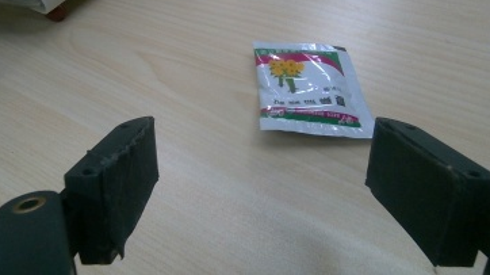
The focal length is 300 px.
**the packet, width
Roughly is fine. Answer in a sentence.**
The real-world width of the packet is close to 0.07 meters.

